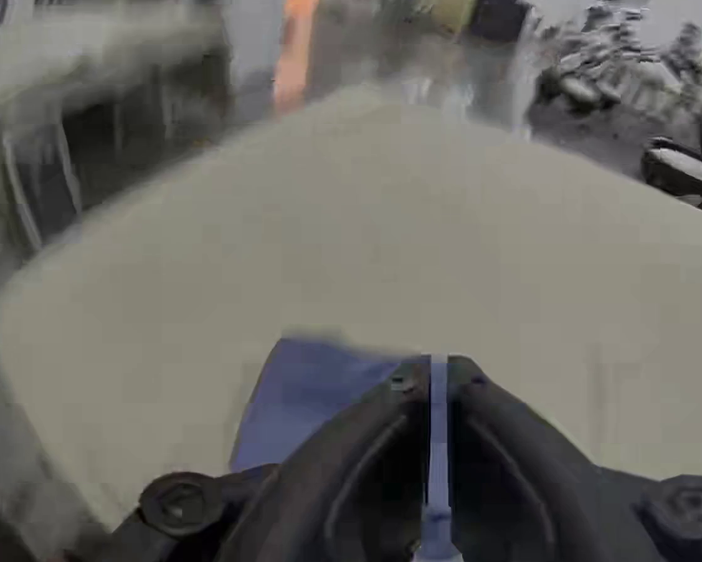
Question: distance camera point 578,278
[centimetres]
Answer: 49.3 centimetres

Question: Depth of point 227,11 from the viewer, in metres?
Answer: 1.710 metres

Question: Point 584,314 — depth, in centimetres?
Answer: 43.6 centimetres

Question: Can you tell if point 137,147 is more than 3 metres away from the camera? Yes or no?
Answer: No

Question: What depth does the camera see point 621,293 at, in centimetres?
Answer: 47.2 centimetres

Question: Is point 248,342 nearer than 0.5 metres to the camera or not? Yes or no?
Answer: Yes

